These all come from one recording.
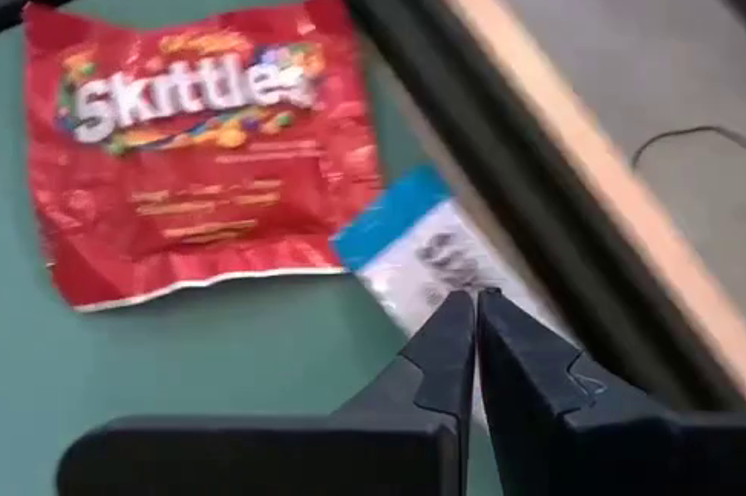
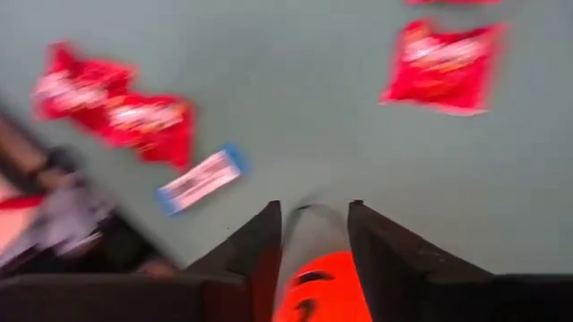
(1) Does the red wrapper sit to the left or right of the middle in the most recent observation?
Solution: right
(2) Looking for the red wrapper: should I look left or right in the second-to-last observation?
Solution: left
